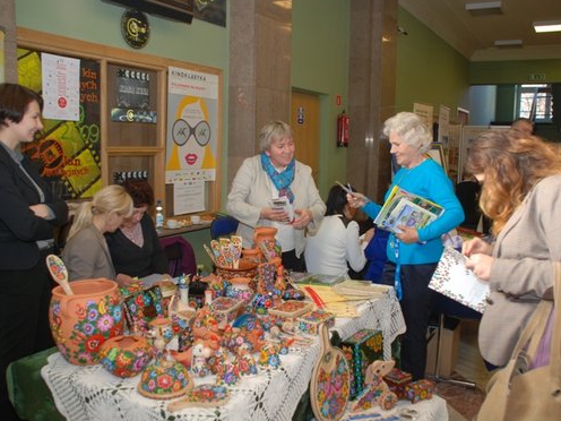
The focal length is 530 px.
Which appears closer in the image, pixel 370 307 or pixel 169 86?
pixel 370 307

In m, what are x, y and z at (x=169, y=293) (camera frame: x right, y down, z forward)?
(-0.45, 0.33, 2.12)

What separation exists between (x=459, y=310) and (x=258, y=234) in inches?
62.3

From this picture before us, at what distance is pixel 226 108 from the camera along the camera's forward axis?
4.40 m

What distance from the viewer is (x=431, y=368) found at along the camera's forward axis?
3.53 metres

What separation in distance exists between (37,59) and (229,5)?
181 cm

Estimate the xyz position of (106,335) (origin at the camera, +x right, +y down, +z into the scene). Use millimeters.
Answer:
(-539, 389, 1652)

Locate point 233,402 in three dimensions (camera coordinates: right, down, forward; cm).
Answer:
(-13, 53, 145)

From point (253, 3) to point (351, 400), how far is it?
328 cm

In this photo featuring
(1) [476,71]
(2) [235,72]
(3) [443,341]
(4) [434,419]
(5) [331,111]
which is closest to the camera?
(4) [434,419]

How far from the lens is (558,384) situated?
4.69 feet

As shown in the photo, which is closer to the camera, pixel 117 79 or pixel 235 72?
pixel 117 79

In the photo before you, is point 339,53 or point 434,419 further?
point 339,53

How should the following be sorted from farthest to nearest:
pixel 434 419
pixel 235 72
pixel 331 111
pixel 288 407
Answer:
pixel 331 111 > pixel 235 72 > pixel 434 419 > pixel 288 407

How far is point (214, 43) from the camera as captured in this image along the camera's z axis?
4212 mm

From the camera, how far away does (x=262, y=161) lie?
3212mm

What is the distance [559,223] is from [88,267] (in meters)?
1.86

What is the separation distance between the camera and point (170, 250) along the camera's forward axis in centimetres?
335

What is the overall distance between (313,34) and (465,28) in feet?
18.4

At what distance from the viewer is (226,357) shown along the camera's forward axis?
1668 millimetres

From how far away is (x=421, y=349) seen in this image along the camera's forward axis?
279 centimetres

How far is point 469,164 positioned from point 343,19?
196 inches

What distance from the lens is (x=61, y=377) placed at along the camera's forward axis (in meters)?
1.62
